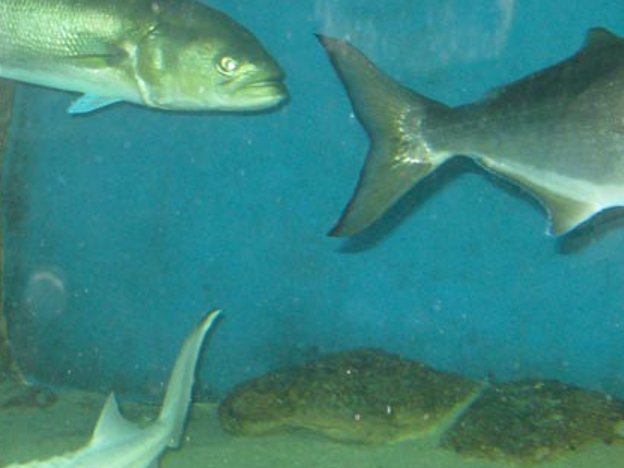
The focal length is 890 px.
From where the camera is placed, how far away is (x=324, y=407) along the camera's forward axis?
21.0 ft

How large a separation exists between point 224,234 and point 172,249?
511 millimetres

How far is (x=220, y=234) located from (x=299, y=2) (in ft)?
6.53

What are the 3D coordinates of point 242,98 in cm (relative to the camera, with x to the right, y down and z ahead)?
(-37, -77, 544)

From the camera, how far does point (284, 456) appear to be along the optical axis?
6.13m

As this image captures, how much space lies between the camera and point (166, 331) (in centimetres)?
802

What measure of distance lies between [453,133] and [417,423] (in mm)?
2675

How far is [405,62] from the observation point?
7092mm

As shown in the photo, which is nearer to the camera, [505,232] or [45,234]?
[505,232]

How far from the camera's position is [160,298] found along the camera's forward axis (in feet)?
26.3

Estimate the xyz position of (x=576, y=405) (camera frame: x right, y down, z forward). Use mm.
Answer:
(1856, 1202, 5971)

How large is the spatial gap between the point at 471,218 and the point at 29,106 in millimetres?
3933

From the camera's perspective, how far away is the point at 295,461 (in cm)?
605

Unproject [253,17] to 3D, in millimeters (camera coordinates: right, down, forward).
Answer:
(-423, -1710, 7555)

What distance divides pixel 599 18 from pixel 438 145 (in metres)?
2.99

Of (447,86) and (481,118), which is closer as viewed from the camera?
(481,118)

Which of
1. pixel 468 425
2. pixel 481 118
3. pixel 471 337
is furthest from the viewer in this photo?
pixel 471 337

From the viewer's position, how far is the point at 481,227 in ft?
23.0

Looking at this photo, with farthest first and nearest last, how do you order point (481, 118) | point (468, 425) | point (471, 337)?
1. point (471, 337)
2. point (468, 425)
3. point (481, 118)

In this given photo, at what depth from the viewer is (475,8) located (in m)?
6.89

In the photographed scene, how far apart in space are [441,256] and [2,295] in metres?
4.01

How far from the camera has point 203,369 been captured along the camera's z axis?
7.95m

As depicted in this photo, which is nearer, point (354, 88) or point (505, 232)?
point (354, 88)
